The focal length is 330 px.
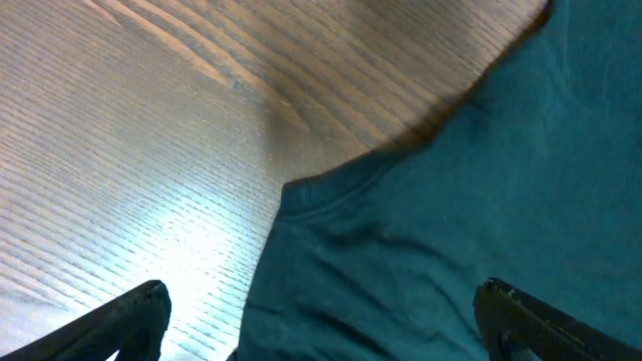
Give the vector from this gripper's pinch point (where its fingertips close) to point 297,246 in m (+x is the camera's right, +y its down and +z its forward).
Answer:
(-0.017, 0.012, 0.137)

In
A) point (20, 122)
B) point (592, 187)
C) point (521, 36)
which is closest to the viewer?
point (20, 122)

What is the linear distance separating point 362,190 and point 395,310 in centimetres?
9.8

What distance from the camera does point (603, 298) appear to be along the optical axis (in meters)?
0.280

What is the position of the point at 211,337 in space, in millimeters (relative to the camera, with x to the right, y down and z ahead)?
(-80, 112, 231)

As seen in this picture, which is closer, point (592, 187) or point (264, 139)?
point (264, 139)

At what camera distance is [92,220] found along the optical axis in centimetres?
21.1

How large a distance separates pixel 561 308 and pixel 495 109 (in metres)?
0.180

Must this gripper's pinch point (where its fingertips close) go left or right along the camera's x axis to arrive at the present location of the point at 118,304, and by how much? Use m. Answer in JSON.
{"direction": "left", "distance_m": 0.046}

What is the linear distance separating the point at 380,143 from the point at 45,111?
217 mm

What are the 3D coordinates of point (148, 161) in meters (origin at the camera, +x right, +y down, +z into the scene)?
(-0.114, -0.013, 0.212)

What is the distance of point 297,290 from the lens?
0.236 meters

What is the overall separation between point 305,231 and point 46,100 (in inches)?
7.20

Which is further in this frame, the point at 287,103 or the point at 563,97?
the point at 563,97

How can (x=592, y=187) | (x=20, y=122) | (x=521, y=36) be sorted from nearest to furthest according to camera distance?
(x=20, y=122) < (x=521, y=36) < (x=592, y=187)

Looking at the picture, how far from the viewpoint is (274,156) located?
8.83 inches

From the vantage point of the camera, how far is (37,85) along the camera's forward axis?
0.198 m

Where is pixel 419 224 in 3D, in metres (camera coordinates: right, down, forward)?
(0.072, 0.032, 0.244)

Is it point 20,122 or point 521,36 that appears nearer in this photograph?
point 20,122

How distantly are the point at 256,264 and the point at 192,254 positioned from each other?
0.145 ft

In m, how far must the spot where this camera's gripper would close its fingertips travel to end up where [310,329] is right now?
0.164

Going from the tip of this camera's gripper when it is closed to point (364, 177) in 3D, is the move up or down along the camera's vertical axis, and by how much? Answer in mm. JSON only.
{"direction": "up", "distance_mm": 36}

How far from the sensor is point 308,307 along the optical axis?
0.781 ft

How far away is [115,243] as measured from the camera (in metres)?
0.215

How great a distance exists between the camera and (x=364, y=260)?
0.240m

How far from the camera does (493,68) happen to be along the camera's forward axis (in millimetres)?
241

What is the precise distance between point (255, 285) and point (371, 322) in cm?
9.3
